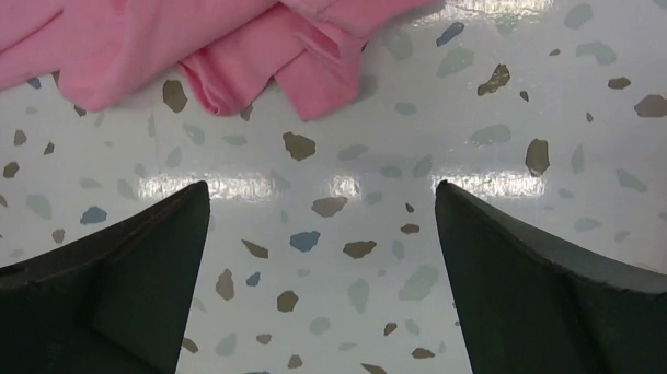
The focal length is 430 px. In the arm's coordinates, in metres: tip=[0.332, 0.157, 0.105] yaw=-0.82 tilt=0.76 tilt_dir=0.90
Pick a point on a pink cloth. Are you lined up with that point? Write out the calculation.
Pink cloth: at (73, 9)
Spot straight below the gripper: (347, 154)
Gap right in the image ≈ -0.151 m
Gap up in the image ≈ 0.081 m
Image right, in the arm's axes = (cos(yaw), sin(yaw)) = (cos(-0.82), sin(-0.82)) = (0.682, -0.731)
Image up, in the arm's axes = (-sin(yaw), cos(yaw)) = (0.731, 0.682)
Move = gap right * image right + gap up * image up = -0.151 * (0.682, -0.731) + 0.081 * (0.731, 0.682) = (-0.044, 0.166) m
New position = tip + move = (0.332, 0.157) + (-0.044, 0.166) = (0.288, 0.323) m
Length of the move = sqrt((-0.044)^2 + 0.166^2) = 0.172 m
Lined up (within 0.02 m)? 0.172 >= 0.02, so no
